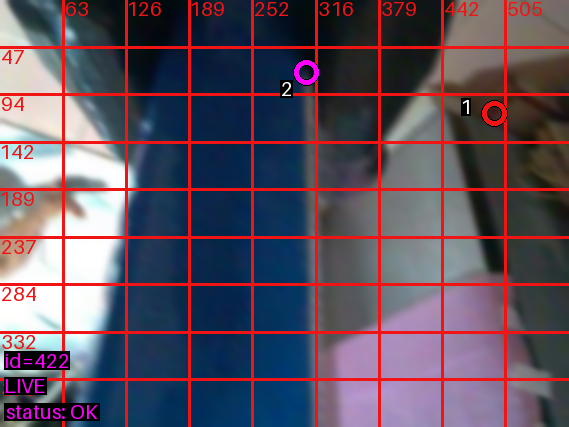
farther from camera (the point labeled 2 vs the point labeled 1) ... The point labeled 1.
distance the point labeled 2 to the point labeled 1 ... 106.1 cm.
